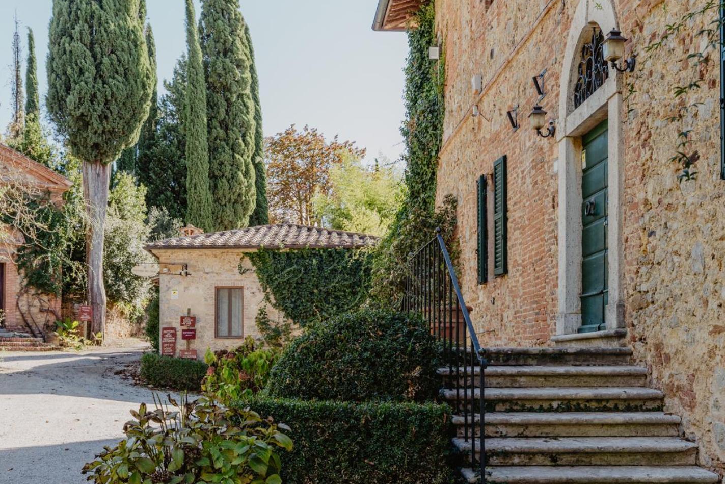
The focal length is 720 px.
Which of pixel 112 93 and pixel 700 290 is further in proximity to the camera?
pixel 112 93

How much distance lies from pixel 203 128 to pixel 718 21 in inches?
940

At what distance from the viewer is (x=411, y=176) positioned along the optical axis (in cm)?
1319

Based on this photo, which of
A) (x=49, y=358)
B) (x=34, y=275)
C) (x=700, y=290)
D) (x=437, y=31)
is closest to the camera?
(x=700, y=290)

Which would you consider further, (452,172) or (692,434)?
(452,172)

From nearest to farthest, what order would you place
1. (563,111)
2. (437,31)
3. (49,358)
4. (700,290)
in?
1. (700,290)
2. (563,111)
3. (437,31)
4. (49,358)

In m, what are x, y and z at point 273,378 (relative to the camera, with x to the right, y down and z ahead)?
(-0.67, 1.03, 5.44)

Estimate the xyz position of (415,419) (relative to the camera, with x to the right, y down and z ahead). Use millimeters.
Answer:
(330, 1106, 4519)

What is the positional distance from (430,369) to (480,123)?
5.54 m

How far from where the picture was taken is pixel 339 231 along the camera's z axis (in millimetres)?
18993

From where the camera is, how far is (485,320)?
953cm

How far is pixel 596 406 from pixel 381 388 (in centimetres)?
151

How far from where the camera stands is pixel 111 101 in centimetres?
2122

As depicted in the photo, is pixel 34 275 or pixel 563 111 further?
pixel 34 275

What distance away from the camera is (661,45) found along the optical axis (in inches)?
202

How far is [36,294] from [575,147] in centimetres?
2086

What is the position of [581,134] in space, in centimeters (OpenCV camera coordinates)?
(206, -101, 688)

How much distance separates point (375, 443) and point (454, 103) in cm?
784

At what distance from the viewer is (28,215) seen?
1539 centimetres

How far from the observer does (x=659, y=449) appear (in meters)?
4.56

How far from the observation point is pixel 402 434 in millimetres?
4524

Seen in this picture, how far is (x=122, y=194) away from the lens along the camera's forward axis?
88.6ft

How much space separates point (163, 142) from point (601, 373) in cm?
2968
